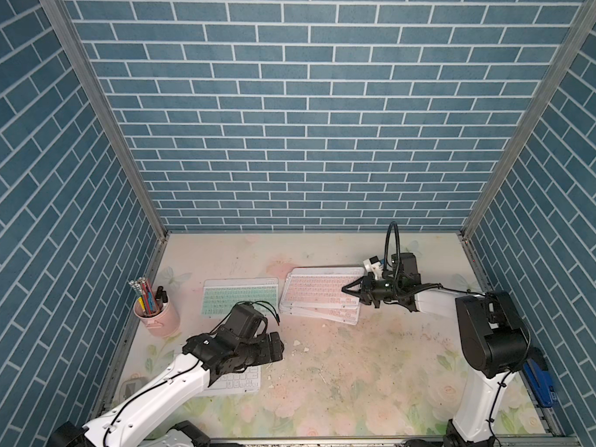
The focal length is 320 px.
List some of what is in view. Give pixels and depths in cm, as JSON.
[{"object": "coloured pens bundle", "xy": [151, 302], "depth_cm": 88.6}, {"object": "pink pen cup", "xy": [166, 323], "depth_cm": 90.7}, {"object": "blue stapler", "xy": [538, 379], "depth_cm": 88.7}]
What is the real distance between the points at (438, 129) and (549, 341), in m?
0.67
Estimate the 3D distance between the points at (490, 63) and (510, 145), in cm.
26.8
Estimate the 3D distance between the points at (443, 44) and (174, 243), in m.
1.04
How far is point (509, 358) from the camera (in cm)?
53.0
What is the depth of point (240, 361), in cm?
65.5
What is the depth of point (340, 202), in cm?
116.5
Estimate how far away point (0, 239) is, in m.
0.59
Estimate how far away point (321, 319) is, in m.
0.99
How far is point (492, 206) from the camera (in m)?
1.13
